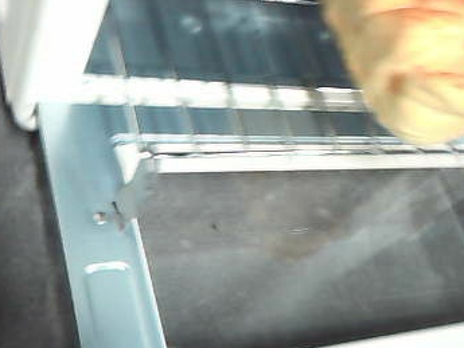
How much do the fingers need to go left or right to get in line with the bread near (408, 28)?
Best guess: 9.1 cm to the right.
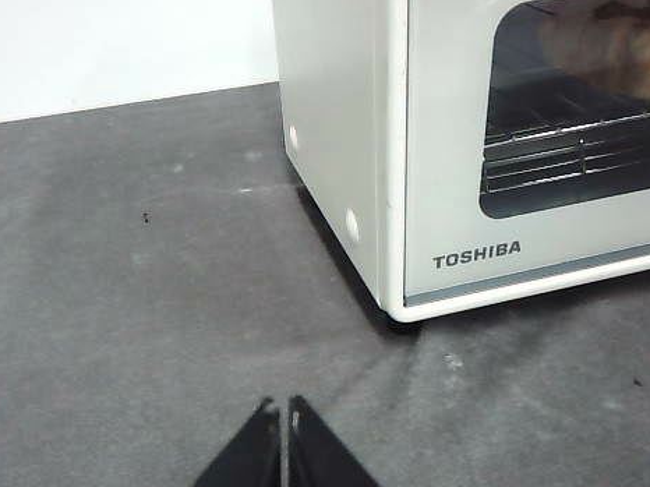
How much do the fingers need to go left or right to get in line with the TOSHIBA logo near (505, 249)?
Best guess: 9.8 cm to the right.
